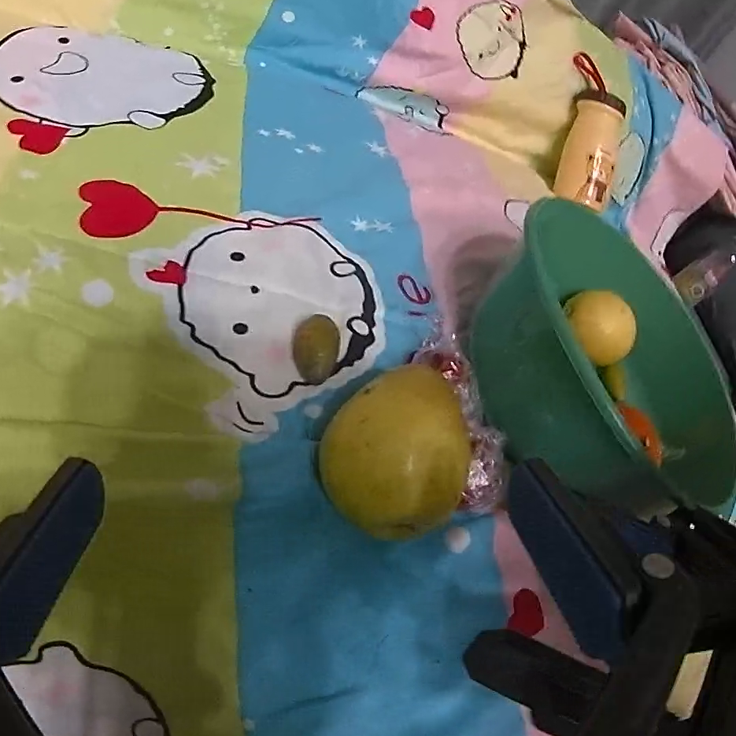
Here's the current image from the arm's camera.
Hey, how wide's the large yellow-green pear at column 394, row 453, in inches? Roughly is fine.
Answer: The large yellow-green pear at column 394, row 453: about 2 inches.
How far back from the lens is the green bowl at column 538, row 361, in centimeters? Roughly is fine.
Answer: Depth: 19 centimeters.
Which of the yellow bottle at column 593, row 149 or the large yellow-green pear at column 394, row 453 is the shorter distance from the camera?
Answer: Pretty sure it's the large yellow-green pear.
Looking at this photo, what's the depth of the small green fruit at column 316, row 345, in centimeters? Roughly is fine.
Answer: I'd estimate 20 centimeters.
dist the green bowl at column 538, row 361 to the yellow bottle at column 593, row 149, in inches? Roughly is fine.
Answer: Approximately 15 inches.
